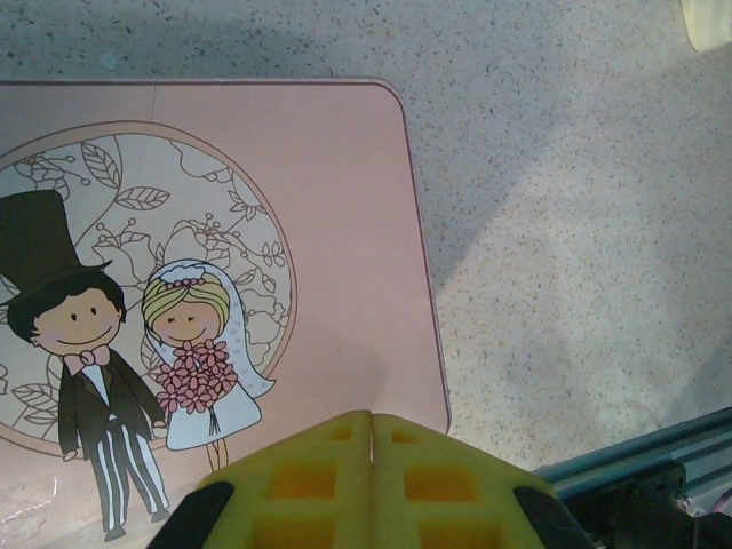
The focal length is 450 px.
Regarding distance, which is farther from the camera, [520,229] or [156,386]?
[520,229]

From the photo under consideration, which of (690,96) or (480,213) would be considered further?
(690,96)

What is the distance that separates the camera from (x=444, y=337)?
32.3 cm

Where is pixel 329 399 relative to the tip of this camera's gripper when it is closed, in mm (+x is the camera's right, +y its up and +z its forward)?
(-17, -20, 98)

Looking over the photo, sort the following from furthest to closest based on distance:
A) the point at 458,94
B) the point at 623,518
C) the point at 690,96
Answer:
1. the point at 690,96
2. the point at 623,518
3. the point at 458,94

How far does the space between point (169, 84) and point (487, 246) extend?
24.8cm

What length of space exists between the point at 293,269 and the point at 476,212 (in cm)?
19.4

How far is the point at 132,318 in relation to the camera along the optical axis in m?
0.157

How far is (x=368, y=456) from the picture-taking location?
0.232 ft

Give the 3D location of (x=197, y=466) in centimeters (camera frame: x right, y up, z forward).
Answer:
(-6.4, -7.3, 16.8)

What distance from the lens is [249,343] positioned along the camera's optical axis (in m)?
0.176

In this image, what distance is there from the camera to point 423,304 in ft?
0.694

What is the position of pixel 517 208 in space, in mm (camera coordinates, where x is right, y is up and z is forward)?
(120, 52, 353)

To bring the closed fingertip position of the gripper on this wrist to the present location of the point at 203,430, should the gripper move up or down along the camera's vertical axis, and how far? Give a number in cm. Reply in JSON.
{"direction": "down", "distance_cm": 2.5}

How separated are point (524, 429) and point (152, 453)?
0.294 metres

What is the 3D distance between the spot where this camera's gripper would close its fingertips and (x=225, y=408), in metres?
0.098

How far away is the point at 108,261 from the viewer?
6.01 inches

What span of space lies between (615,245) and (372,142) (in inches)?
12.30

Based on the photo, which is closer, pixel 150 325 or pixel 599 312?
pixel 150 325

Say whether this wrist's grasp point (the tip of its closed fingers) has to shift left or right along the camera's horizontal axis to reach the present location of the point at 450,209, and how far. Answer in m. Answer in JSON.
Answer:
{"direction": "right", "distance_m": 0.060}

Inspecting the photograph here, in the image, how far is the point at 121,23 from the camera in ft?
0.746

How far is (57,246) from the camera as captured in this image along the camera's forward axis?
14.6 cm

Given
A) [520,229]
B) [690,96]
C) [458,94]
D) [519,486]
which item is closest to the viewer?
[519,486]

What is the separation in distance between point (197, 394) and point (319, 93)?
130 mm

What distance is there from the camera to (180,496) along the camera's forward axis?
0.541 feet

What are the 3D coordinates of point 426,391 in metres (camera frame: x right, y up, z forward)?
(0.029, -0.056, 0.212)
